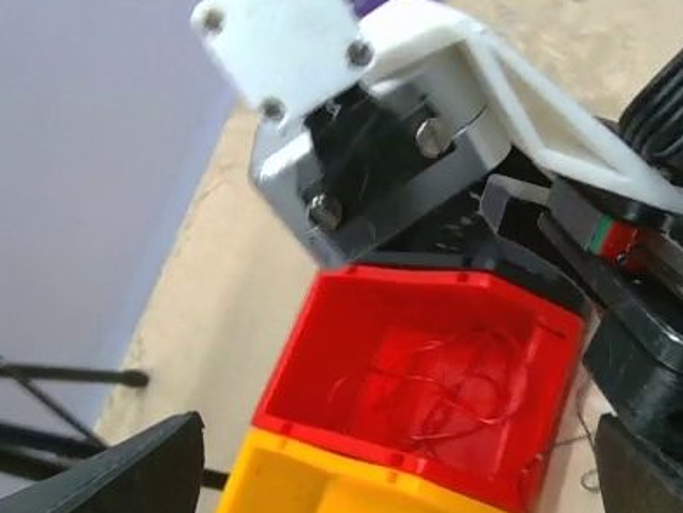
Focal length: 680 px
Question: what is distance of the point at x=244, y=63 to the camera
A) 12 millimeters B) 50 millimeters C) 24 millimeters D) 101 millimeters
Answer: D) 101 millimeters

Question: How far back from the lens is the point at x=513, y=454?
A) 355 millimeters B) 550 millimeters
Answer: A) 355 millimeters

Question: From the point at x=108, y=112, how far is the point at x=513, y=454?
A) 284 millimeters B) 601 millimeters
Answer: B) 601 millimeters

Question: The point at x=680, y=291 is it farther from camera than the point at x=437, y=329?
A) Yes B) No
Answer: B) No

